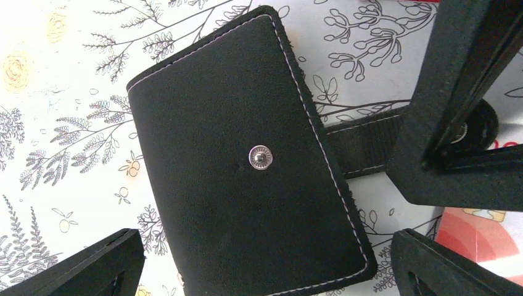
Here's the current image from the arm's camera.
Sliding the camera sideways to centre the black strap at pixel (x=367, y=142), which way should it move, left or right?
Options: right | left
right
If this photo were cropped to just its right half, would most of the black strap at pixel (x=367, y=142) survive the crop?
Options: no | yes
yes
